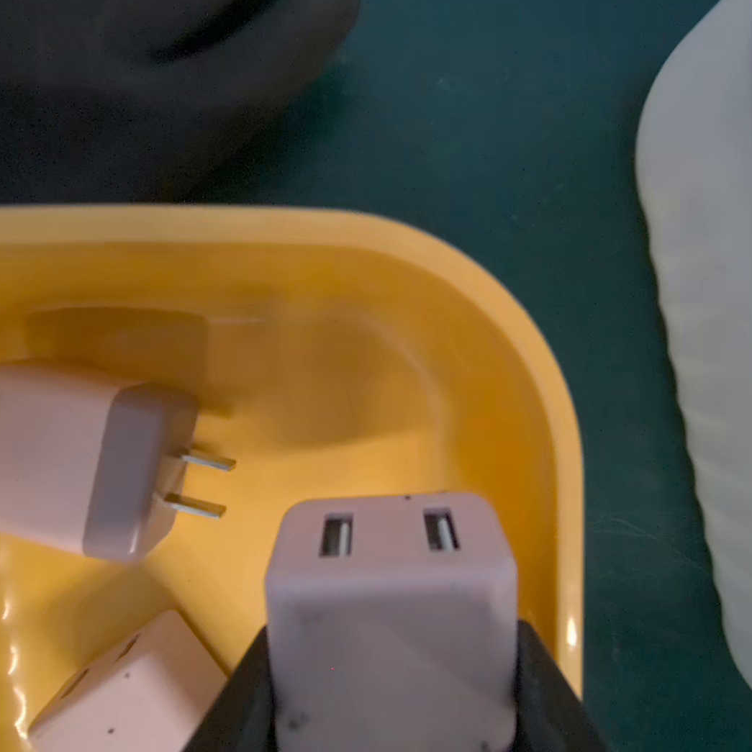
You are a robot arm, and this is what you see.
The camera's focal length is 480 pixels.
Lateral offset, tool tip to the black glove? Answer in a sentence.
The lateral move that lines the hand up with the black glove is 0.086 meters left.
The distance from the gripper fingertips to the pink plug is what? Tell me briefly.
Distance from the fingertips to the pink plug: 0.028 meters.
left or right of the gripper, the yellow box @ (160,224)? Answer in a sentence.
Compared with the jaws, the yellow box is off to the left.
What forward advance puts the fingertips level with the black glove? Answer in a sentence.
The along-axis distance from the fingertips to the black glove works out to 0.064 meters.
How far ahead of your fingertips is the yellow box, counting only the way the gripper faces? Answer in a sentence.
For the fingertips to be even with the yellow box, the arm must advance 0.024 meters.
